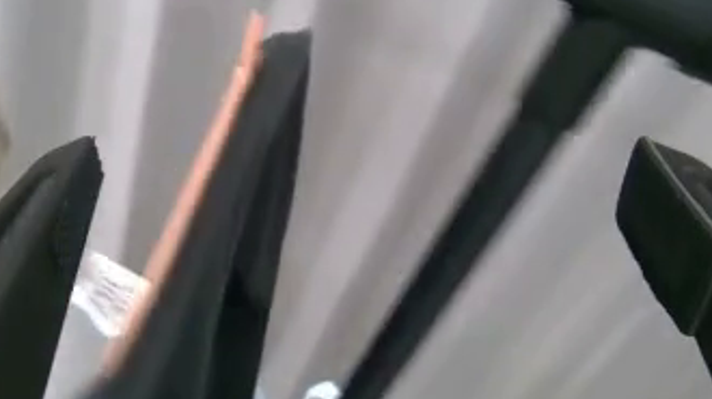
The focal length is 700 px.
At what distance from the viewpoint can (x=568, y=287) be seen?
1073mm

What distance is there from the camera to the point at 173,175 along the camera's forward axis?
3.574ft

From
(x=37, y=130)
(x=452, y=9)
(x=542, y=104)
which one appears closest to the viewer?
(x=542, y=104)

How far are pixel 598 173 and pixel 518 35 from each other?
0.227 meters

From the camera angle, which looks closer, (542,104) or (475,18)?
(542,104)

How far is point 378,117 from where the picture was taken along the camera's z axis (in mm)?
959

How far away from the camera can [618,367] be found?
1.141 m

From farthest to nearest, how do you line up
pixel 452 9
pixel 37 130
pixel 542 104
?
pixel 37 130, pixel 452 9, pixel 542 104

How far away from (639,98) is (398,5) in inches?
12.59

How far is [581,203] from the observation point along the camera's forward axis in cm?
98.2

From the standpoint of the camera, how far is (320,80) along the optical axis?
3.069ft

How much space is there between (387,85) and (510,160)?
673mm

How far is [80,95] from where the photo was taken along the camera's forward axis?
1.047 m

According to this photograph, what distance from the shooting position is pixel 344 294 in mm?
1168

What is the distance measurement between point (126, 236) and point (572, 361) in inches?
30.52

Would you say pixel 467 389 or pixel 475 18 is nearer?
pixel 475 18

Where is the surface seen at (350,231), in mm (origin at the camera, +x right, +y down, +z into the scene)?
(-10, 50, 1087)

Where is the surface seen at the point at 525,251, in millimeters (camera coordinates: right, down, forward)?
(247, 76, 1045)

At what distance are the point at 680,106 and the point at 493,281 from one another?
1.215ft

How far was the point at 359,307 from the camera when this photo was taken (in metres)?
1.186

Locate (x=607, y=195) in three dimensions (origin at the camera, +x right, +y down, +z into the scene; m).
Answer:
(0.334, -0.006, 0.951)

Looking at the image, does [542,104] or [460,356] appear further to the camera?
[460,356]

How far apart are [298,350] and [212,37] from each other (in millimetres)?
606
